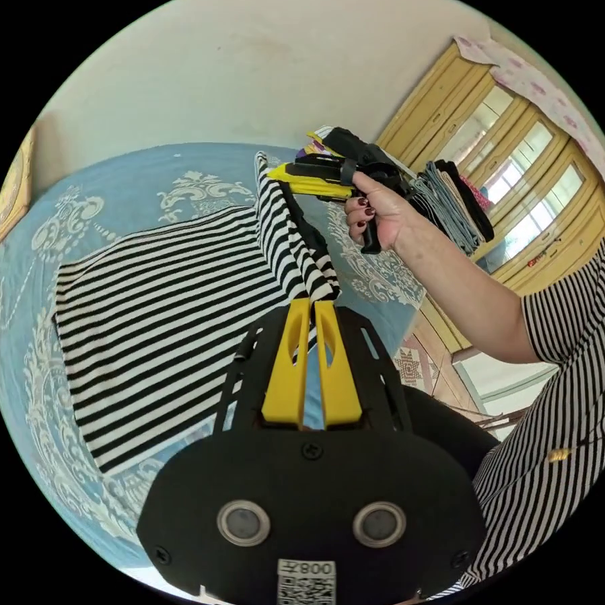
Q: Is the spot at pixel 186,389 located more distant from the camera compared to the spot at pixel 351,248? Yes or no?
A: No.
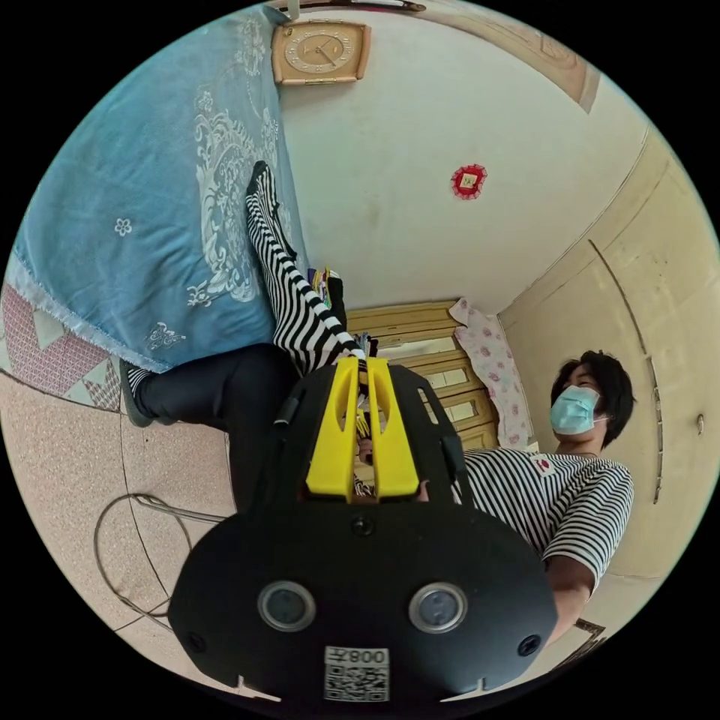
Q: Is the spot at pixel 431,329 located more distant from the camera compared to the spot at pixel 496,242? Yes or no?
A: Yes.
